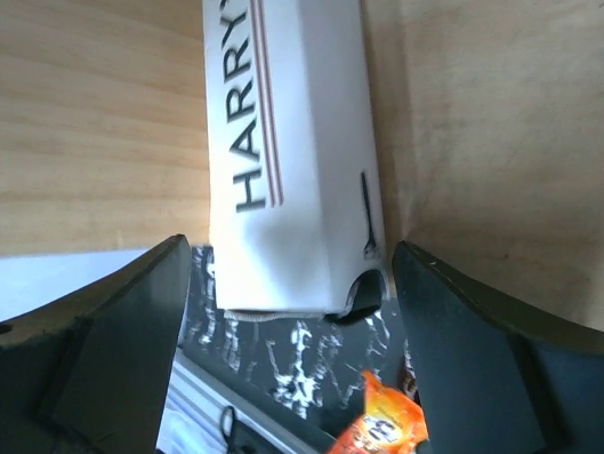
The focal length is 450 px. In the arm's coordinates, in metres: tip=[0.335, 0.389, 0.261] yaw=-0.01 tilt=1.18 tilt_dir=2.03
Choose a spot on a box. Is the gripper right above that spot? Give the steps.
Box: at (296, 232)
Where the gripper would land: (287, 253)
Gap right in the picture ≈ 0.008 m
Gap up in the picture ≈ 0.006 m
Picture right, in the arm's axes = (cos(yaw), sin(yaw)) = (cos(-0.01), sin(-0.01)) = (1.000, -0.010)
Picture up, in the arm's axes = (-sin(yaw), cos(yaw)) = (0.010, 1.000)
Move = gap right × picture right + gap up × picture up = 0.008 × (1.000, -0.010) + 0.006 × (0.010, 1.000) = (0.008, 0.006) m
New position = tip + move = (0.335, 0.389) + (0.008, 0.006) = (0.343, 0.395) m
Distance to move = √(0.008² + 0.006²) = 0.010 m
Lined up (within 0.02 m)? 0.010 < 0.02, so yes
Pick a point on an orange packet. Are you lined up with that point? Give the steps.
Orange packet: at (385, 436)
Where the gripper would land: (287, 253)
Gap right in the picture ≈ -0.118 m (as if seen from straight overhead; perspective puts the point's pixel right of the landing spot)
Gap up in the picture ≈ -0.158 m
Picture right, in the arm's axes = (cos(yaw), sin(yaw)) = (cos(-0.01), sin(-0.01)) = (1.000, -0.010)
Picture up, in the arm's axes = (-sin(yaw), cos(yaw)) = (0.010, 1.000)
Move = gap right × picture right + gap up × picture up = -0.118 × (1.000, -0.010) + (-0.158) × (0.010, 1.000) = (-0.120, -0.157) m
New position = tip + move = (0.335, 0.389) + (-0.120, -0.157) = (0.215, 0.232) m
Distance to move = √((-0.120)² + (-0.157)²) = 0.198 m
Lined up (within 0.02 m)? 0.198 ≥ 0.02, so no
